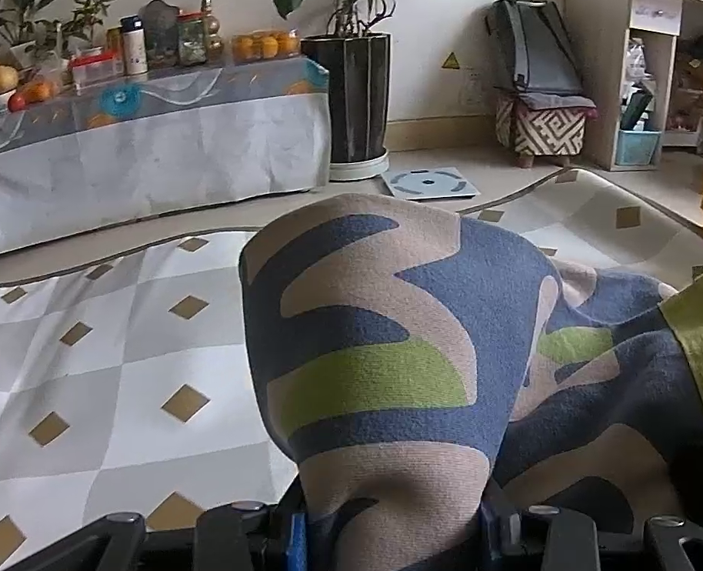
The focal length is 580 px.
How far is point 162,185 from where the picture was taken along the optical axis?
1.632 metres

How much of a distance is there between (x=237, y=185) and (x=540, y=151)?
1.027 metres

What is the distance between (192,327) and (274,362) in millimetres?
603

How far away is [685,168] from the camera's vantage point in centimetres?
202.6

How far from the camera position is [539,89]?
1854 millimetres

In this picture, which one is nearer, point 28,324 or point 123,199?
point 28,324

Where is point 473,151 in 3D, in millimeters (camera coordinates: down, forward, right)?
(-504, 2072, 447)

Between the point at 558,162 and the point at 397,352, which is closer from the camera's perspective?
the point at 397,352

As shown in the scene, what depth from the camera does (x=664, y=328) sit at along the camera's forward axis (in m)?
0.170

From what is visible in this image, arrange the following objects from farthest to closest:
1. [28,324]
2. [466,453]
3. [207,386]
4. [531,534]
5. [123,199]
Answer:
1. [123,199]
2. [28,324]
3. [207,386]
4. [466,453]
5. [531,534]

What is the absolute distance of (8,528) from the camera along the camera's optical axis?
0.407 meters

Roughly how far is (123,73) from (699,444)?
1.863 meters

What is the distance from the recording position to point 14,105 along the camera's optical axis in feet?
4.755

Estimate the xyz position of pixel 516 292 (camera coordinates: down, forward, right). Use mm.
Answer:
(1, 158, 47)

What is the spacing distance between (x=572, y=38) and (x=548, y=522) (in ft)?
7.476

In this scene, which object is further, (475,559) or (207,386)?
(207,386)

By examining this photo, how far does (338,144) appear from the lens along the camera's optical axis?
1.768m

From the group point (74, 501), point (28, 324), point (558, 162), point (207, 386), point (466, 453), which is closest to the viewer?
point (466, 453)

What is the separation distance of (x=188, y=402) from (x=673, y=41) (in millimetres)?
2030

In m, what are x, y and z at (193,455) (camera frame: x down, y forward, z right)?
(0.158, 0.516, -0.153)

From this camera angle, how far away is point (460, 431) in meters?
0.122

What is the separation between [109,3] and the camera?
1597 mm

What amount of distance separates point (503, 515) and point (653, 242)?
0.796 metres
